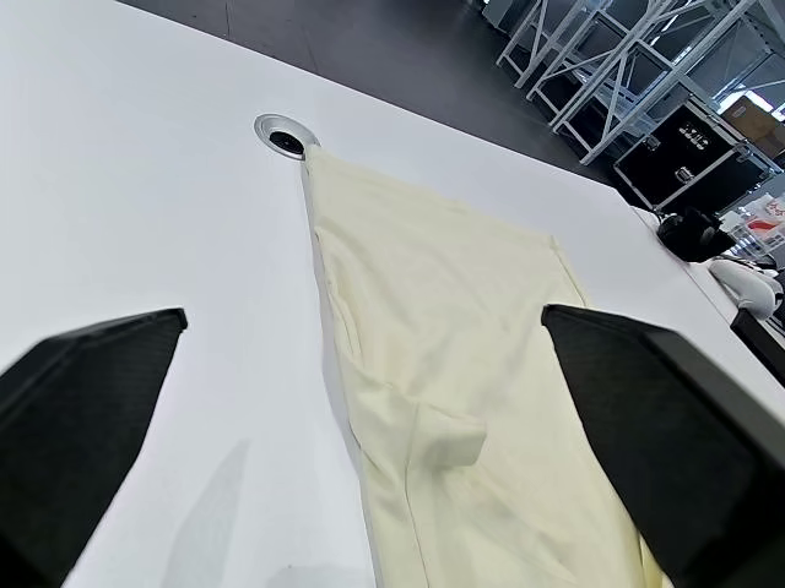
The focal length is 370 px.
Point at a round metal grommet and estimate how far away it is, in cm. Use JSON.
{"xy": [282, 134], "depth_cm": 34.3}
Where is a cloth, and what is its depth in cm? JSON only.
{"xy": [488, 493], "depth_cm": 21.8}
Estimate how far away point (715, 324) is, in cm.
59.8
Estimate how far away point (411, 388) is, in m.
0.237
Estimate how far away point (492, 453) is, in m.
0.237
